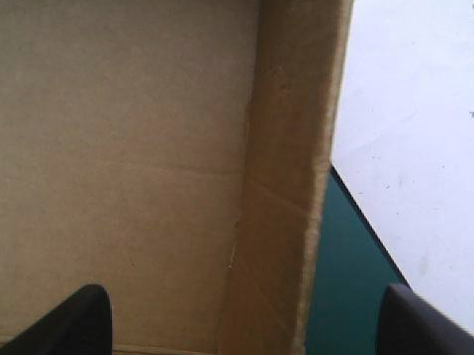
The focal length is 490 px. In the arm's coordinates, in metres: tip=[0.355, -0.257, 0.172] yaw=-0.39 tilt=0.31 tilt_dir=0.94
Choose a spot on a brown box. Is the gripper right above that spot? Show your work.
Brown box: pixel (71, 127)
Spot straight below the gripper: (224, 253)
Offset right in the image ≈ -0.063 m
Offset up in the image ≈ 0.052 m
Image right, in the arm's axes = (cos(yaw), sin(yaw)) = (cos(-0.39), sin(-0.39)) = (0.925, -0.380)
Image up, in the arm's axes = (-sin(yaw), cos(yaw)) = (0.380, 0.925)
Move = offset right * image right + offset up * image up = -0.063 * (0.925, -0.380) + 0.052 * (0.380, 0.925) = (-0.039, 0.072) m
Target = tip + move = (0.355, -0.257) + (-0.039, 0.072) = (0.316, -0.185) m
Distance to move = sqrt((-0.039)^2 + 0.072^2) = 0.082 m
Lined up (within 0.02 m)? 0.082 >= 0.02, so no
